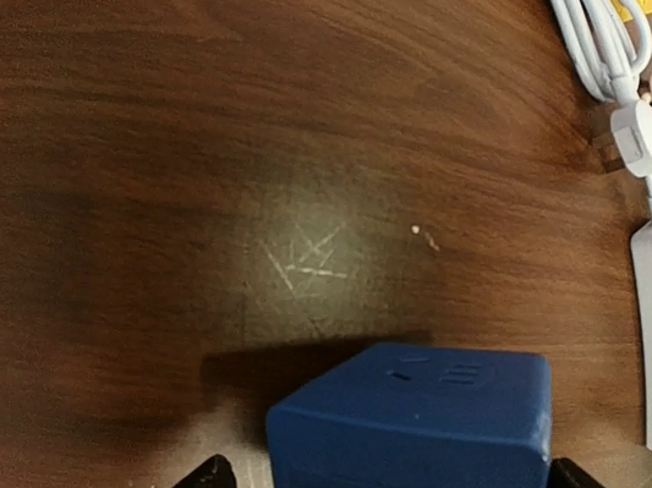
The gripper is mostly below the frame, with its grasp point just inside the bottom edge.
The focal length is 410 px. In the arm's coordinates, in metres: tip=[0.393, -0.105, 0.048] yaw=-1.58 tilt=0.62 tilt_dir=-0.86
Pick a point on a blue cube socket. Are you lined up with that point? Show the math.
Blue cube socket: pixel (412, 449)
Going straight down, the gripper lands at: (390, 484)
Gap right in the picture ≈ -0.004 m
Gap up in the picture ≈ 0.019 m
Picture right, in the arm's axes = (cos(yaw), sin(yaw)) = (cos(-1.58), sin(-1.58)) = (-0.009, -1.000)
Picture up, in the arm's axes = (-sin(yaw), cos(yaw)) = (1.000, -0.009)
Move = gap right × picture right + gap up × picture up = -0.004 × (-0.009, -1.000) + 0.019 × (1.000, -0.009) = (0.019, 0.004) m
Goal = tip + move = (0.393, -0.105) + (0.019, 0.004) = (0.412, -0.101) m
Distance to move = √(0.019² + 0.004²) = 0.019 m
Lined up (within 0.02 m)? 0.019 < 0.02, so yes
